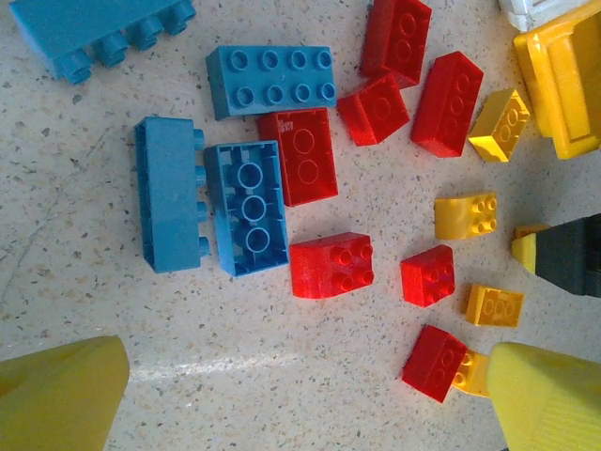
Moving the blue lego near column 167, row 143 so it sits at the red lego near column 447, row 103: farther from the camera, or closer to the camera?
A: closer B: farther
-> B
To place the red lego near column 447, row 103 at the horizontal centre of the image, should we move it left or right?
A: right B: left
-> B
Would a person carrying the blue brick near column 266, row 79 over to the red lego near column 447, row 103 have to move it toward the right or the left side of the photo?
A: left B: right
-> B
